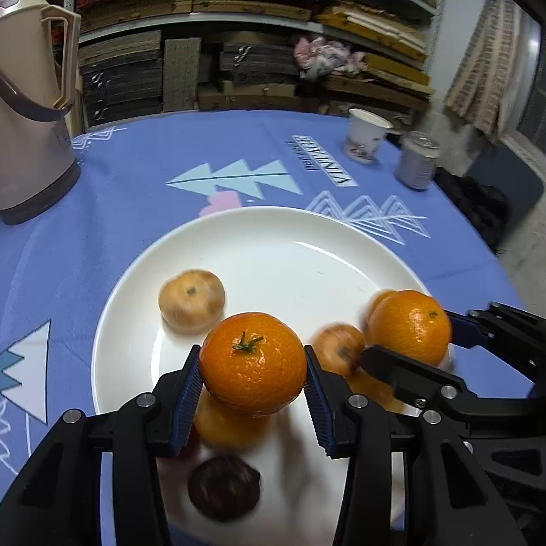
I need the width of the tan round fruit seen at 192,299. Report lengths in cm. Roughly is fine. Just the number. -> 4
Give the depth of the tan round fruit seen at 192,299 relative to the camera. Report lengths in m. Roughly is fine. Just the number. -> 0.16
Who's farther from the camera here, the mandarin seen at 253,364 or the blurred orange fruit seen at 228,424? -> blurred orange fruit
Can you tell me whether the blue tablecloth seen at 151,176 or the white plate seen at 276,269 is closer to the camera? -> white plate
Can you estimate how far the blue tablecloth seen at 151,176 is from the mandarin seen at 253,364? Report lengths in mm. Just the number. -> 305
